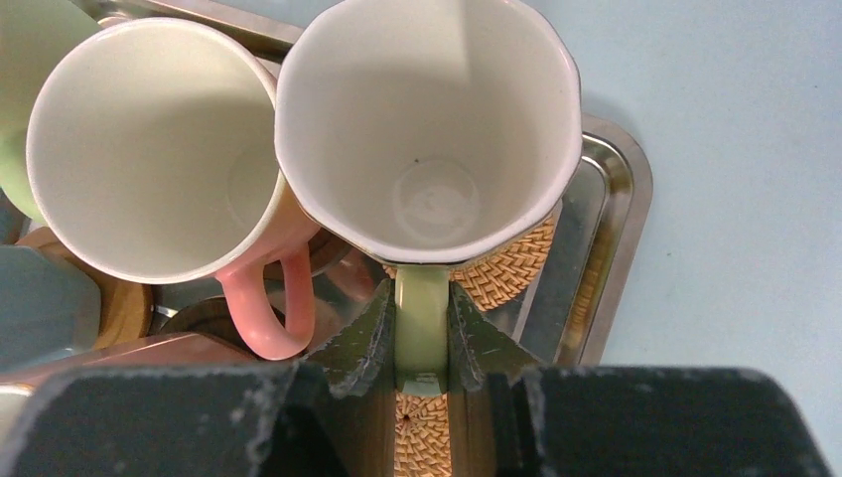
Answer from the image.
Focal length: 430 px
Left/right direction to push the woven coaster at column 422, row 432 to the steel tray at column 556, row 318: right.
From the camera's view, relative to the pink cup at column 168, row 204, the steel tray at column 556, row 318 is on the right.
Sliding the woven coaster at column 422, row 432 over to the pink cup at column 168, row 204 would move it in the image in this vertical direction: up.
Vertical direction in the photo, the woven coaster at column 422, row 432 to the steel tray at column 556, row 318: up.
